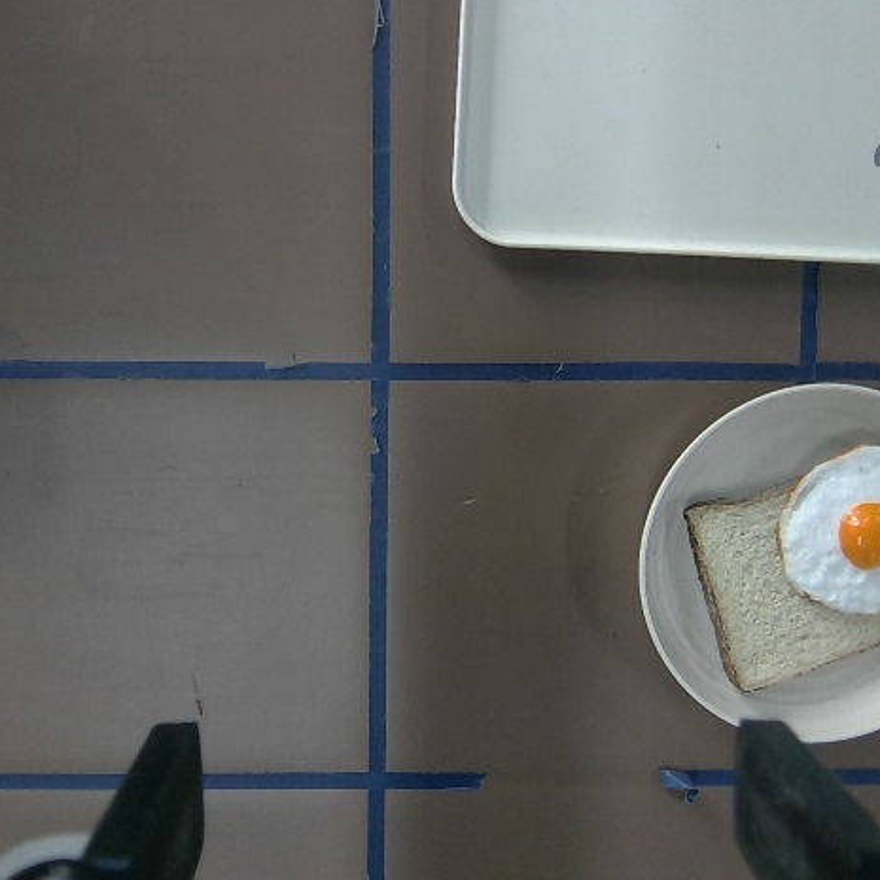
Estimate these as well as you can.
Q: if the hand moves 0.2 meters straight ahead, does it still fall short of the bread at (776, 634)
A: yes
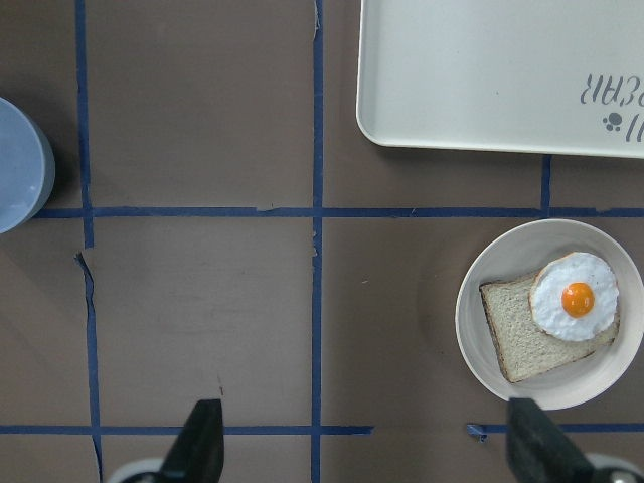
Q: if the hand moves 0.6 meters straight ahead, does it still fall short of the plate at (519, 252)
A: no
